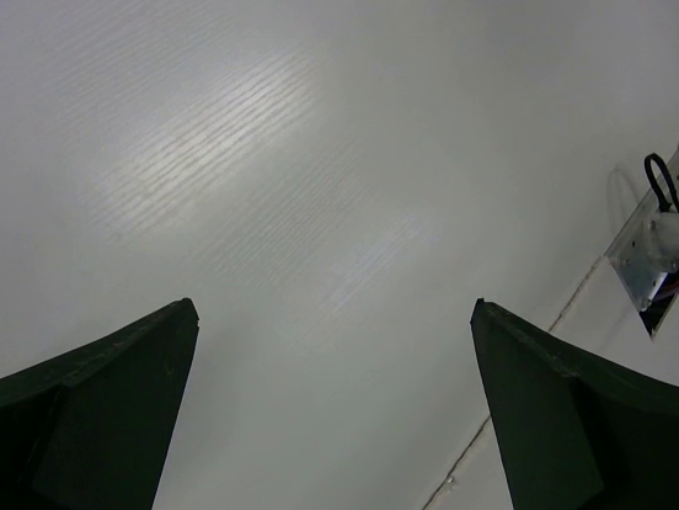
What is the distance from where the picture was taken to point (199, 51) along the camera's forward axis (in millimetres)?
308

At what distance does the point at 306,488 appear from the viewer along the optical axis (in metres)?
0.345

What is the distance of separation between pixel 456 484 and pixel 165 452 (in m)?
0.345

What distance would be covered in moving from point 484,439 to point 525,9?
0.399m

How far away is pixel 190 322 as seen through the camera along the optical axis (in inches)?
5.88

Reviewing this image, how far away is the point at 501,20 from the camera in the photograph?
43.2cm

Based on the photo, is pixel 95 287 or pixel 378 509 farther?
pixel 378 509

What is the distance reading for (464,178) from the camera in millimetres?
412

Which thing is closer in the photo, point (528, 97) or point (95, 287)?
point (95, 287)

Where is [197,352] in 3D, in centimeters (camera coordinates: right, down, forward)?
(-9.0, 6.2, 30.9)

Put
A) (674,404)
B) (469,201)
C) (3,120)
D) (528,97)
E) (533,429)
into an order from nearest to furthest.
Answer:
(674,404) → (533,429) → (3,120) → (469,201) → (528,97)

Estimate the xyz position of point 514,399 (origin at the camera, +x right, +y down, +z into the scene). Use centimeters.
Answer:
(4.1, 3.4, 11.2)

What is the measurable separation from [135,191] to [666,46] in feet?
2.024

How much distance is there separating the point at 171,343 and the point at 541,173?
0.419m

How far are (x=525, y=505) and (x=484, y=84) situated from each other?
38.8 cm

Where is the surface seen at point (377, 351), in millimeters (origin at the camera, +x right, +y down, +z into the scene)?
(29, 74, 372)

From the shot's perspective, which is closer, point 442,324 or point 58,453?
point 58,453

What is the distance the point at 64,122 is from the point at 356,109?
0.193 meters

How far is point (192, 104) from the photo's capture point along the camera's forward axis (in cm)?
30.7

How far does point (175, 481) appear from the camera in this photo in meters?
0.304

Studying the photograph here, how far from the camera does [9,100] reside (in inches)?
10.34

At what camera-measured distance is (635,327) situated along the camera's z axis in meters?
0.527

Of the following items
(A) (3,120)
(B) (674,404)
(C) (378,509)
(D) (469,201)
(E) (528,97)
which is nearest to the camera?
(B) (674,404)
